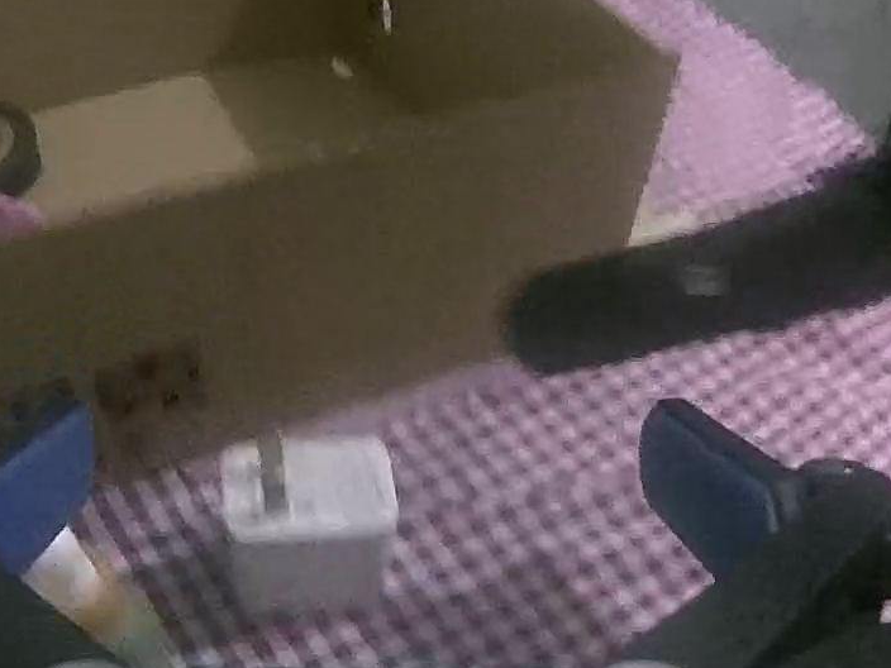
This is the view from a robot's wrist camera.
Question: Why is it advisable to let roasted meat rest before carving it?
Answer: Resting allows the juices to redistribute, so that the meat remains moist when it is carved.

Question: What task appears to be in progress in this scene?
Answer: Possibly picking up a small object

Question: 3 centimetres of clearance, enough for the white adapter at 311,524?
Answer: no

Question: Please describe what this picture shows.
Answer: The picture shows a gripper with blue fingertips near a small white block-shaped object on a pink checkered cloth, with an open brown cardboard box behind it and a dark elongated object to the right.

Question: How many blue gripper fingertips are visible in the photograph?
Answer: Two blue fingertips

